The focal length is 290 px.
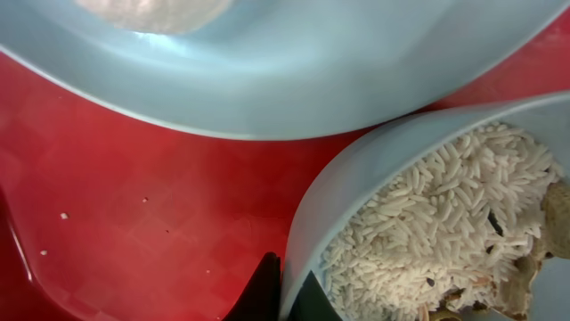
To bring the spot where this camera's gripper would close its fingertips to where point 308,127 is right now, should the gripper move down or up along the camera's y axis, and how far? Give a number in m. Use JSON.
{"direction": "up", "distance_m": 0.044}

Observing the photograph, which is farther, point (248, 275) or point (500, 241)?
point (248, 275)

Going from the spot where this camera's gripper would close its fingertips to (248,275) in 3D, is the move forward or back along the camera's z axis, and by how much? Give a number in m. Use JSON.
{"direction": "forward", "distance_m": 0.022}

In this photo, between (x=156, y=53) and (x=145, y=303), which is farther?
(x=145, y=303)

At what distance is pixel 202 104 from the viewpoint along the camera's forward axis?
78 mm

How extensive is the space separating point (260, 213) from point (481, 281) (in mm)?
75

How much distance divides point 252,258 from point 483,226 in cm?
7.9

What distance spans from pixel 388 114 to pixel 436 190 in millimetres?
26

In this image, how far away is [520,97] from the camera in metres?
0.098

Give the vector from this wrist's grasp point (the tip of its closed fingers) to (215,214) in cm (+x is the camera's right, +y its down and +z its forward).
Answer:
(-2.4, -1.5, 1.2)

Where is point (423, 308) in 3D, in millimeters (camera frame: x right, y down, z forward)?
(46, 48, 94)

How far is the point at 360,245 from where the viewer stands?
8.6cm

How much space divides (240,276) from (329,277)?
43 mm

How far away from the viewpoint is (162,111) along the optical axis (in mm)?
73

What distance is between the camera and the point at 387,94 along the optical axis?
0.268 ft

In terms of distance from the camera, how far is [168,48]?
0.266 feet

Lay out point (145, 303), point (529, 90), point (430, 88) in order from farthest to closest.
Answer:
point (145, 303) → point (529, 90) → point (430, 88)

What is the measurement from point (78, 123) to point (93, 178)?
0.064ft

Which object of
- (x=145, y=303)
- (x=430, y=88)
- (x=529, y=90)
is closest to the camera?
(x=430, y=88)

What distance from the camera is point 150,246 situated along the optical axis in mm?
109

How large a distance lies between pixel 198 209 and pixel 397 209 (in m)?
0.068

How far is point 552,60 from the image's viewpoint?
0.095 meters

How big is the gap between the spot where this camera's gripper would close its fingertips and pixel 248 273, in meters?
0.028

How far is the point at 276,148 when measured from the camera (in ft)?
0.325

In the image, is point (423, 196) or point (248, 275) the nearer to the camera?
point (423, 196)

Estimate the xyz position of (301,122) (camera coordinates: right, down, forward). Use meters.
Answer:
(0.005, -0.010, 0.080)

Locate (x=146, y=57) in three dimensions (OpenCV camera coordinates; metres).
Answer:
(-0.037, -0.028, 0.079)
